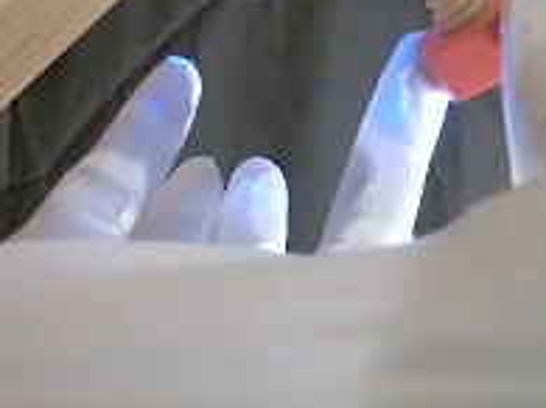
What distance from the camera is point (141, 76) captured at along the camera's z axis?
0.556 metres

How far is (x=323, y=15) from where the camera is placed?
1.874ft

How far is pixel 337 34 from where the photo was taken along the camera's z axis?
574mm

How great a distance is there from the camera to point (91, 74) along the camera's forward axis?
1.814ft

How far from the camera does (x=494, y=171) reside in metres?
0.615

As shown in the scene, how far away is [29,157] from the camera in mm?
557

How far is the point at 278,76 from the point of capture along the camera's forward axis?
571 millimetres
